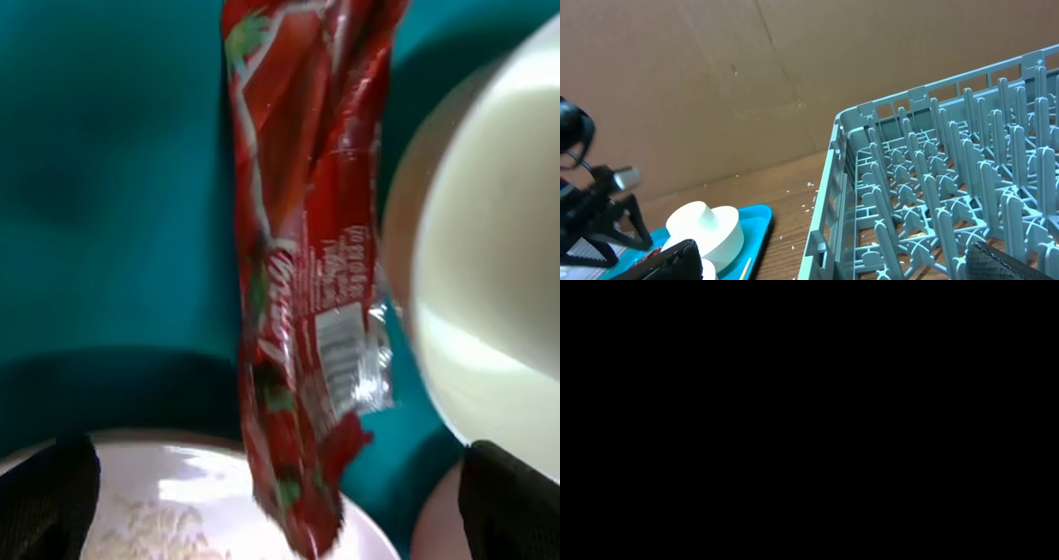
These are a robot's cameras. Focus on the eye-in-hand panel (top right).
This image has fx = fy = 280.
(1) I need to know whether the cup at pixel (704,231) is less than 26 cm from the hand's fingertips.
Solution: No.
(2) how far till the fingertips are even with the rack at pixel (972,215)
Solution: 0.186 m or so.
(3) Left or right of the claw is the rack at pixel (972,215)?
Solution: Right for the rack at pixel (972,215).
